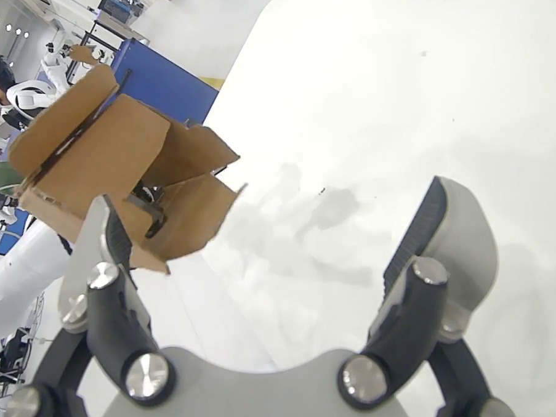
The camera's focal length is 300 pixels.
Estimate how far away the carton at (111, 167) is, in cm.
17.1
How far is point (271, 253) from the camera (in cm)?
41.1
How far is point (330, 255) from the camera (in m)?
0.342
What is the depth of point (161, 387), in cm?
5.1
